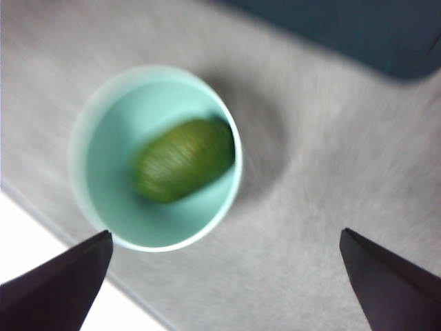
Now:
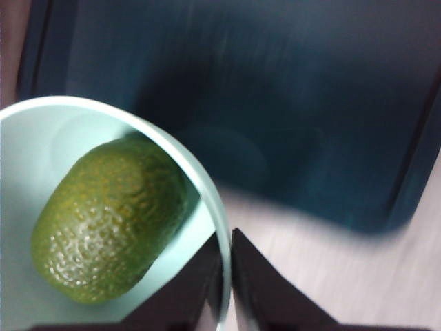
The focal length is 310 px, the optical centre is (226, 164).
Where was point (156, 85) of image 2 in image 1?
out of view
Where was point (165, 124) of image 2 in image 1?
out of view
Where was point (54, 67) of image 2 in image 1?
out of view
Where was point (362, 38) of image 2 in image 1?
out of view
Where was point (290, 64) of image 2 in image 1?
out of view
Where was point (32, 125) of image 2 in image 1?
out of view
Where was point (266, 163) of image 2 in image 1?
[325, 13]
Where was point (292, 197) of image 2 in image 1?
[342, 43]
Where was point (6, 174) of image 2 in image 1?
out of view
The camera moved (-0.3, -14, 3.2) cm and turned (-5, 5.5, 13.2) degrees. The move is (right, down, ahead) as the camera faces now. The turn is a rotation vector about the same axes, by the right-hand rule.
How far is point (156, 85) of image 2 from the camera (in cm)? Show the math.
Same point in image 1: out of view, so can't triangulate
Depth by eye ≈ 19.8 cm
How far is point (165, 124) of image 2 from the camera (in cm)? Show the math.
Same point in image 1: out of view, so can't triangulate
Depth by eye ≈ 20.0 cm
